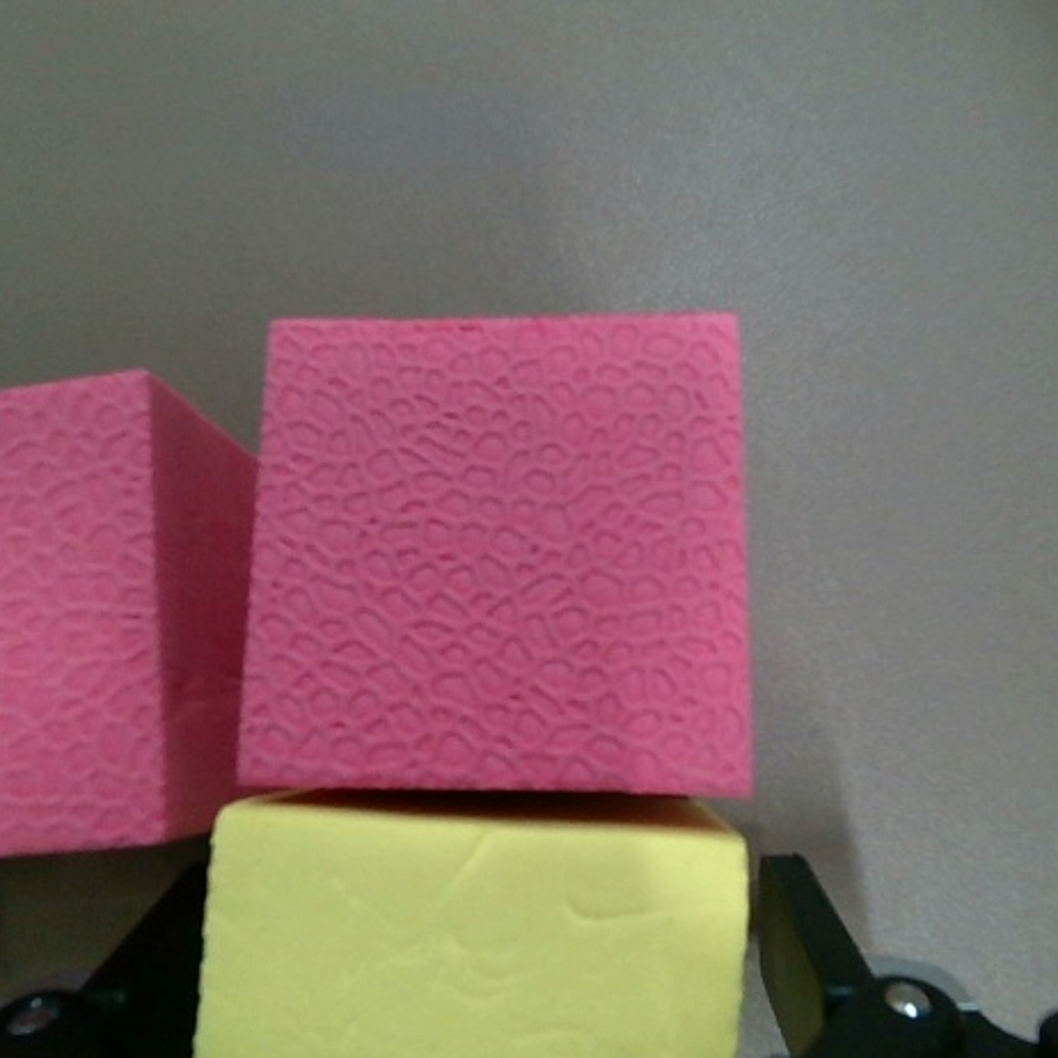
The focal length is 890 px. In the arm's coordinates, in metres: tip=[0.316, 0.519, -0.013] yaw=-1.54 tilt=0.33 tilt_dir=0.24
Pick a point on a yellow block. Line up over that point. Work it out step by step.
Yellow block: pixel (475, 949)
Spot straight below the gripper: (501, 875)
Gap right in the picture ≈ 0.006 m, ignoring height (the point only appears left of the landing spot because of the viewpoint)
Gap up in the picture ≈ 0.003 m
Picture right, in the arm's axes = (cos(yaw), sin(yaw)) = (cos(-1.54), sin(-1.54)) = (0.031, -1.000)
Picture up, in the arm's axes = (-sin(yaw), cos(yaw)) = (1.000, 0.031)
Move = gap right * picture right + gap up * picture up = 0.006 * (0.031, -1.000) + 0.003 * (1.000, 0.031) = (0.003, -0.006) m
Goal = tip + move = (0.316, 0.519) + (0.003, -0.006) = (0.319, 0.513) m
Distance to move = sqrt(0.003^2 + (-0.006)^2) = 0.007 m
Lined up before moving (within 0.02 m)? 0.007 < 0.02, so yes
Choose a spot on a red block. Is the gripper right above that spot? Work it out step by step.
Red block: pixel (500, 550)
Spot straight below the gripper: (501, 875)
Gap right in the picture ≈ 0.008 m
Gap up in the picture ≈ 0.048 m
Picture right, in the arm's axes = (cos(yaw), sin(yaw)) = (cos(-1.54), sin(-1.54)) = (0.031, -1.000)
Picture up, in the arm's axes = (-sin(yaw), cos(yaw)) = (1.000, 0.031)
Move = gap right * picture right + gap up * picture up = 0.008 * (0.031, -1.000) + 0.048 * (1.000, 0.031) = (0.048, -0.007) m
Goal = tip + move = (0.316, 0.519) + (0.048, -0.007) = (0.364, 0.512) m
Distance to move = sqrt(0.048^2 + (-0.007)^2) = 0.049 m
Lined up (within 0.02 m)? 0.049 >= 0.02, so no
